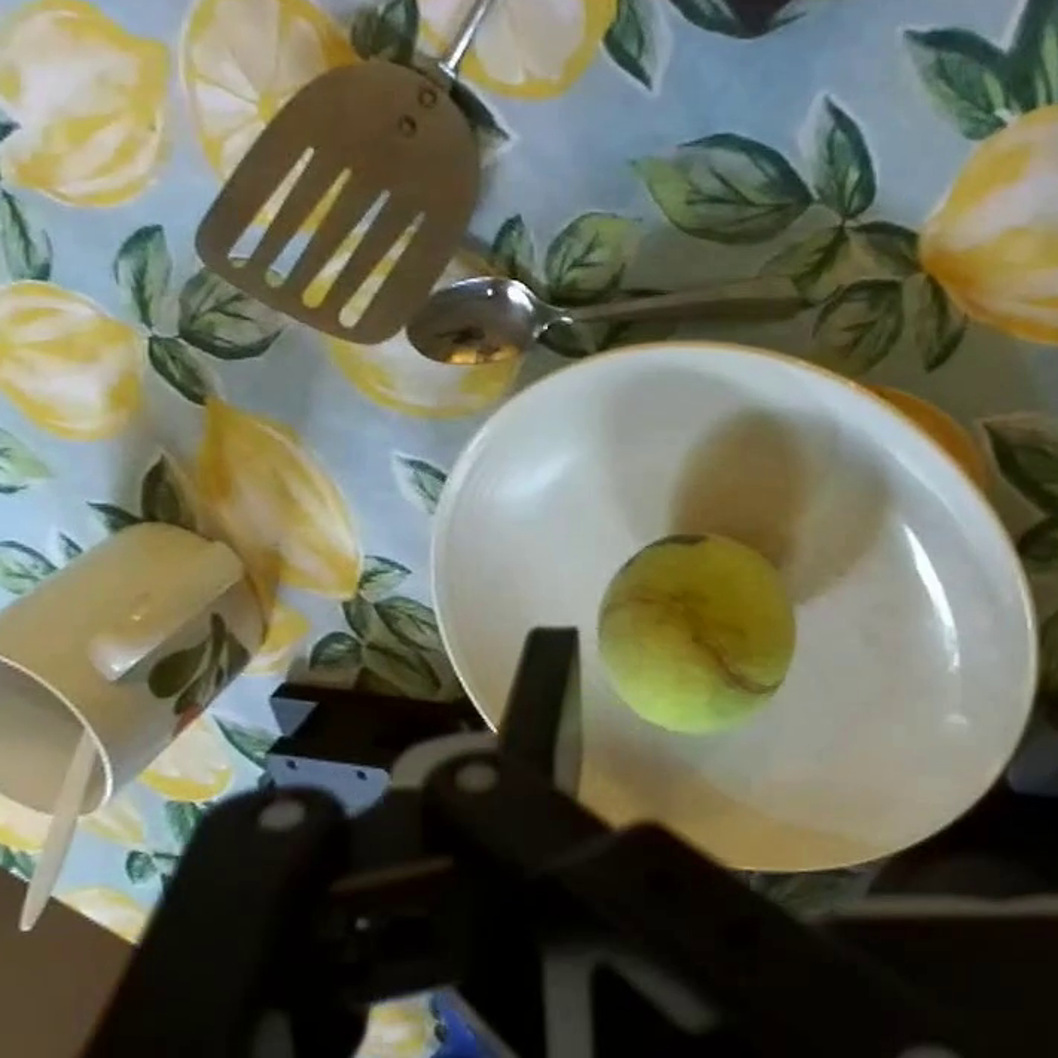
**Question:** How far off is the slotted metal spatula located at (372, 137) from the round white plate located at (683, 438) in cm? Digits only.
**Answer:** 13.7

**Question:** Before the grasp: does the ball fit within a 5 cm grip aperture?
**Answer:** no

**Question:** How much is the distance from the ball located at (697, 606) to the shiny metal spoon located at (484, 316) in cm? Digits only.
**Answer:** 11.8

